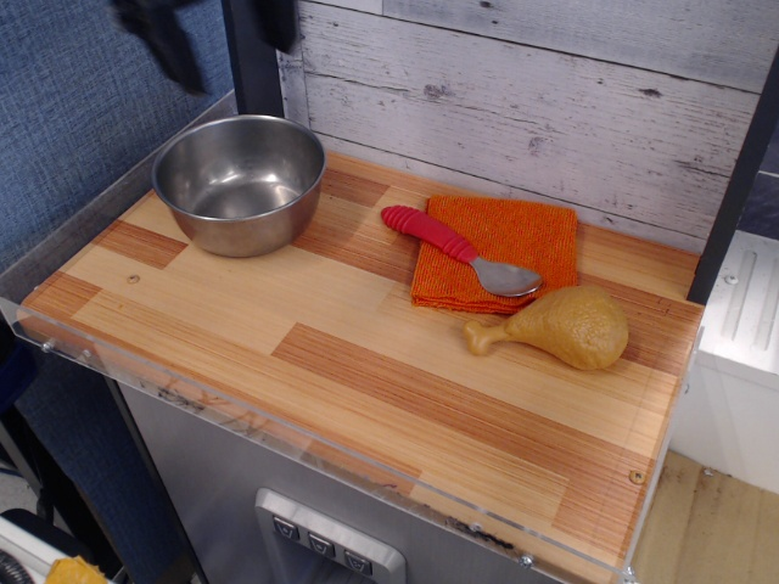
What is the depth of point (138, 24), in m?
0.333
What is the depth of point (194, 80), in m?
0.355
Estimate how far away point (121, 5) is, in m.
0.328
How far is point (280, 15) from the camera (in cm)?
38.0
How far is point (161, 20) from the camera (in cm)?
32.8
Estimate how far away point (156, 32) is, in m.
0.330
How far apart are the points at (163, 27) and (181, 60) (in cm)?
1.8
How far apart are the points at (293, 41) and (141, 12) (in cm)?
8.2
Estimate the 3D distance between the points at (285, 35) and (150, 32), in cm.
7.8
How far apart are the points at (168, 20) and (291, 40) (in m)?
0.073
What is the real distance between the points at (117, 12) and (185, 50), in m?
0.032
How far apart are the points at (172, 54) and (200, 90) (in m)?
0.024
